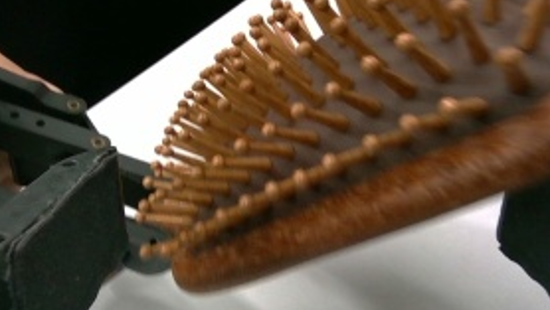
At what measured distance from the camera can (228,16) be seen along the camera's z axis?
0.57m

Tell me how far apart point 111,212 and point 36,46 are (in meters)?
1.30

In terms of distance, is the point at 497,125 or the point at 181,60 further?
the point at 181,60

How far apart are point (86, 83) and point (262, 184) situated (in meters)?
1.35

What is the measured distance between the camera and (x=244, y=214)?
0.336ft

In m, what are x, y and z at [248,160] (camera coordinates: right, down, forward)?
(-0.007, 0.001, 0.106)

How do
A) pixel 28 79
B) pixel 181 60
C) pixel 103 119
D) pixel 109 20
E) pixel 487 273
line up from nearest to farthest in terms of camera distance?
pixel 487 273, pixel 28 79, pixel 103 119, pixel 181 60, pixel 109 20

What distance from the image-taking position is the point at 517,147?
0.07 m

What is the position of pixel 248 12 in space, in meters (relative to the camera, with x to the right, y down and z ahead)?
(-0.035, -0.184, 0.546)

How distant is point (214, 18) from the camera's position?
4.918 ft

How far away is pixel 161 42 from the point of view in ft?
4.62

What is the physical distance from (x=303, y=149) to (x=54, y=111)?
0.410 feet

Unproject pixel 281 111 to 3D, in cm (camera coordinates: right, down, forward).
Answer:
(0.2, -1.1, 10.7)

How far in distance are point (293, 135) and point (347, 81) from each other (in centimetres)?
1.7

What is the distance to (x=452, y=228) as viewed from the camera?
176 mm

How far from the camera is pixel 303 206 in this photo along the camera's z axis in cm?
9.5

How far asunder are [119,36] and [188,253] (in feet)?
4.41

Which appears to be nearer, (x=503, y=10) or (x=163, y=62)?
(x=503, y=10)

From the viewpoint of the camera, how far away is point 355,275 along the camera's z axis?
0.585 feet

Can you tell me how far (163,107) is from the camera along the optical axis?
0.41 meters

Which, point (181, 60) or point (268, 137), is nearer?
point (268, 137)

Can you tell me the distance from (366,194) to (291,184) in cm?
1.7

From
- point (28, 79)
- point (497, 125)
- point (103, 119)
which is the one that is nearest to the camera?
point (497, 125)
